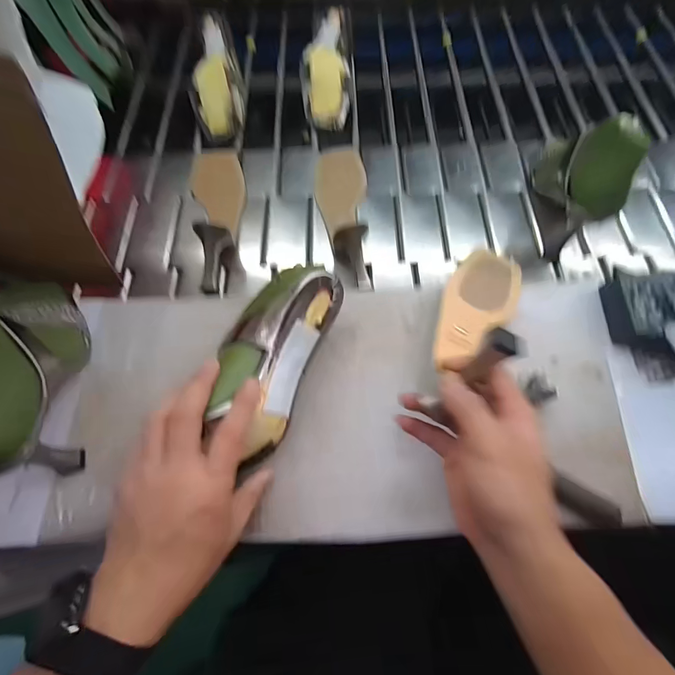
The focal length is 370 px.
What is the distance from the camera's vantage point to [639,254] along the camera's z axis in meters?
0.508

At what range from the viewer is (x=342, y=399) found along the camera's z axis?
376 millimetres

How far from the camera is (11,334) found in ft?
0.979

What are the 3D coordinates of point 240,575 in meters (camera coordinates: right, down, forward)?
(-0.113, 0.277, 0.432)

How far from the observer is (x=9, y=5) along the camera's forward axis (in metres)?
0.300

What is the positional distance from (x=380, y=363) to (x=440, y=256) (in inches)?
8.29

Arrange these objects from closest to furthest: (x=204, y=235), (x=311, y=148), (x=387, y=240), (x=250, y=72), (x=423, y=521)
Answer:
(x=423, y=521) → (x=204, y=235) → (x=387, y=240) → (x=311, y=148) → (x=250, y=72)

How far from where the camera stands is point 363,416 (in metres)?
0.370

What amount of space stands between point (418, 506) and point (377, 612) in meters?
0.211

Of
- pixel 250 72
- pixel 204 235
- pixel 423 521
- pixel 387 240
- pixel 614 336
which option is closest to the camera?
pixel 423 521

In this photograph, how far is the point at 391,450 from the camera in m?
0.359

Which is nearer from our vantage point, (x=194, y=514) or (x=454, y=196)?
(x=194, y=514)

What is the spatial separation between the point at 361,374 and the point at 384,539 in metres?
0.152

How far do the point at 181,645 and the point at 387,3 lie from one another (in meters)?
1.125

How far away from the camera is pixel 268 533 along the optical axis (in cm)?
33.0

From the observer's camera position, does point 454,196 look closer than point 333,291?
No

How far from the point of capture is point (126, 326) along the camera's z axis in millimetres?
402

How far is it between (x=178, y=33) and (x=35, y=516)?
2.819 feet

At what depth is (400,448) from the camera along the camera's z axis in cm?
35.8

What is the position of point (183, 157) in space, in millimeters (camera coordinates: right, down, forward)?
(-251, -295, 606)

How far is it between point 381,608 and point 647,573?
52.7cm

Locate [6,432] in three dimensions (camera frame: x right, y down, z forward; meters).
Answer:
(-0.233, 0.067, 0.261)

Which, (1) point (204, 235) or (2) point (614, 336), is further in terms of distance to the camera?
(1) point (204, 235)
